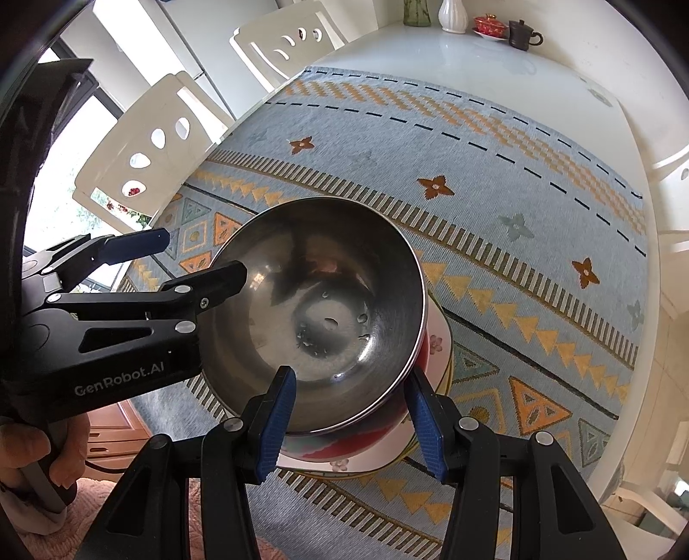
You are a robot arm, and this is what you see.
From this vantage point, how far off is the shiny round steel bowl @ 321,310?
~16.7 cm
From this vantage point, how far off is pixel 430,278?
~23.9 cm
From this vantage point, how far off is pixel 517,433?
~18.1 cm
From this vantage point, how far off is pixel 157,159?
~40.5 cm
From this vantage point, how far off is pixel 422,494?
~18.2 cm
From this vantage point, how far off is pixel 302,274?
~16.3 cm
